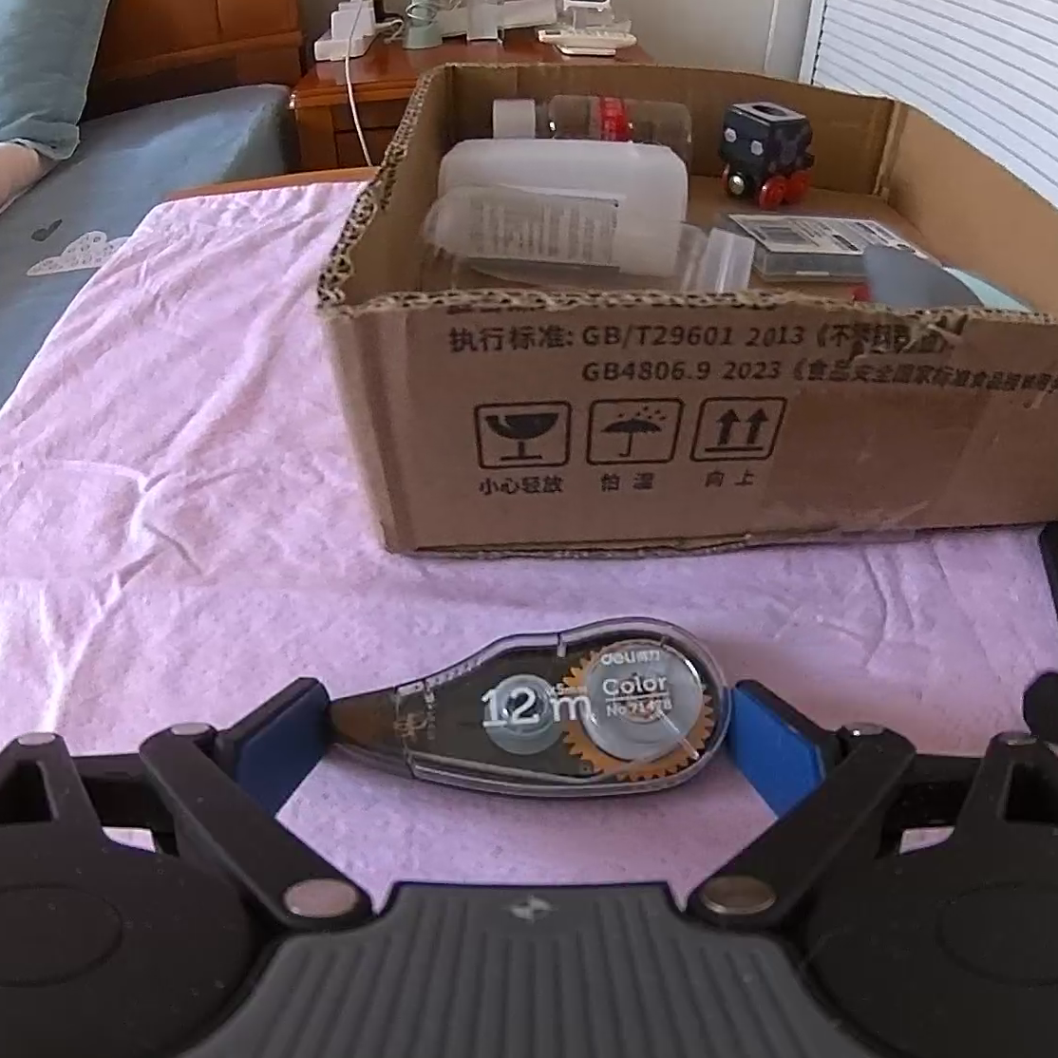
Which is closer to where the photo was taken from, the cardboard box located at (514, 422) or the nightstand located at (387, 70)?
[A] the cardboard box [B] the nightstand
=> [A]
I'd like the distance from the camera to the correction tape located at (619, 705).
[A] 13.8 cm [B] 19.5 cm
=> [A]
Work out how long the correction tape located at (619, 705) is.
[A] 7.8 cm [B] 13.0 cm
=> [A]
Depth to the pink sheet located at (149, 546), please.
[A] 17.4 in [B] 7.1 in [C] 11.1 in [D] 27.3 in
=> [B]
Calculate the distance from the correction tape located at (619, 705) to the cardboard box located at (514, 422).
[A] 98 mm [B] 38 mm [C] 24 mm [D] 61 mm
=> [D]
